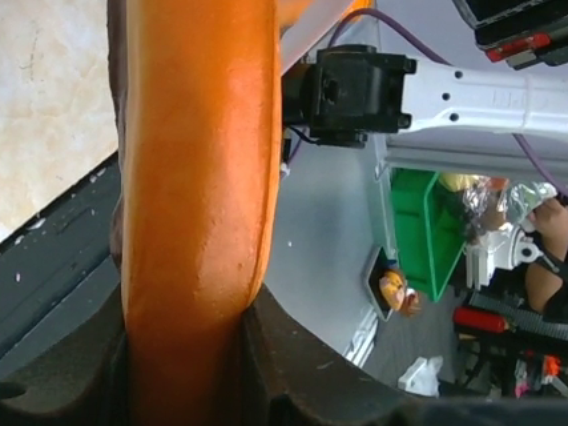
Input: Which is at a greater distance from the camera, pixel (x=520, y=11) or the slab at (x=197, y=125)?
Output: pixel (x=520, y=11)
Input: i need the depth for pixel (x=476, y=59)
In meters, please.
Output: roughly 0.798 meters
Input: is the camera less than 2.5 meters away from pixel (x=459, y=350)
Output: nope
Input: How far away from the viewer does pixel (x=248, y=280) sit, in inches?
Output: roughly 4.2 inches
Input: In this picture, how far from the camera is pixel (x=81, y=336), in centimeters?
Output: roughly 9.4 centimeters
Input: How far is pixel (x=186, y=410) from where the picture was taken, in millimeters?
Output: roughly 104 millimeters
